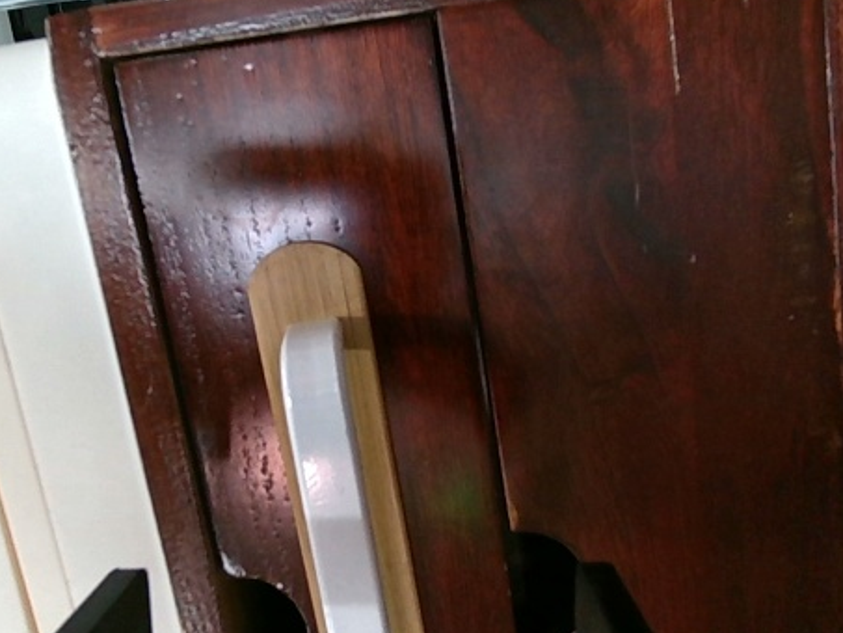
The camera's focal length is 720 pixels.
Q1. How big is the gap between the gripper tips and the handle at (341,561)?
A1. Something like 0.8 centimeters.

